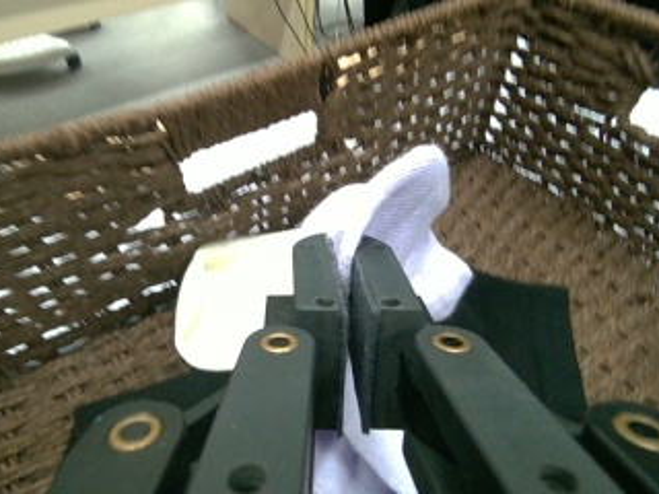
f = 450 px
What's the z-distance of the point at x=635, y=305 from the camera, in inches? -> Approximately 10.1 in.
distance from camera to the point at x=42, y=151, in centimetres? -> Approximately 15.7 cm.
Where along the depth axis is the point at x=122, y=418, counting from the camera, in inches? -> Approximately 2.2 in.
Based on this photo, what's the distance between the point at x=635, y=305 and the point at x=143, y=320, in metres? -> Approximately 0.266 m.
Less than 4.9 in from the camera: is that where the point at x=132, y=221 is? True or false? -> False.
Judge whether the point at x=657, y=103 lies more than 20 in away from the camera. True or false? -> False.
